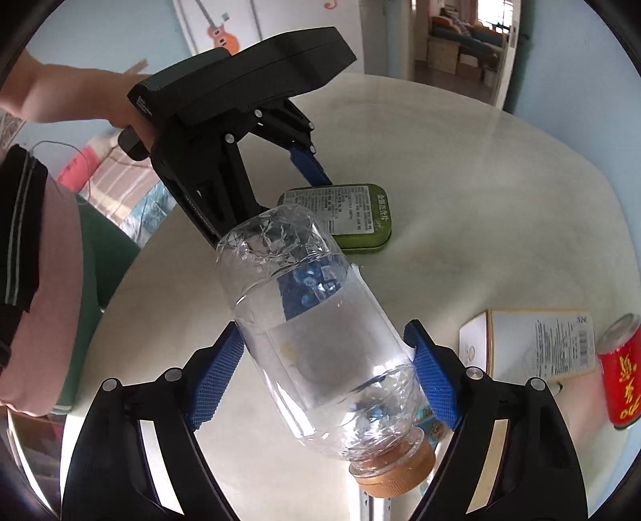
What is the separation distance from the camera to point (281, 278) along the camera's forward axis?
0.346 feet

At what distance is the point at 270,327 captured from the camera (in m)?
0.100

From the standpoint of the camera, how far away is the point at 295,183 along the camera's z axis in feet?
0.842

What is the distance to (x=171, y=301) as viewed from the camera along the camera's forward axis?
0.663 ft

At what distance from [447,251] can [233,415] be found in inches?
8.69

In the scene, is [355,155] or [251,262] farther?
[355,155]

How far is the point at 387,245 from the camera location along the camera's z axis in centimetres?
20.5

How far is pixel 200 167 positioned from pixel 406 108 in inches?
13.86

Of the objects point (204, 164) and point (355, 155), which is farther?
point (355, 155)

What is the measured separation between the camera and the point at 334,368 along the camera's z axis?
8.9 cm

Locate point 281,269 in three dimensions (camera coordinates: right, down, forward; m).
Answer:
(-0.018, 0.004, 0.107)

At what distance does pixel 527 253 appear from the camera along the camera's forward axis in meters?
0.182

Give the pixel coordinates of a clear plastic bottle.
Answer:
(320,341)

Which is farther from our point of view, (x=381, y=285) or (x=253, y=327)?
(x=381, y=285)

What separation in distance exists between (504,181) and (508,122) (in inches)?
8.04

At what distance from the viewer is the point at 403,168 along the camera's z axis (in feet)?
0.817

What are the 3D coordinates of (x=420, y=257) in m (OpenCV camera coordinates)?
(0.082, -0.003, 0.196)

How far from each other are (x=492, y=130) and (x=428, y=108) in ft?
0.369

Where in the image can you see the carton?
(533, 344)
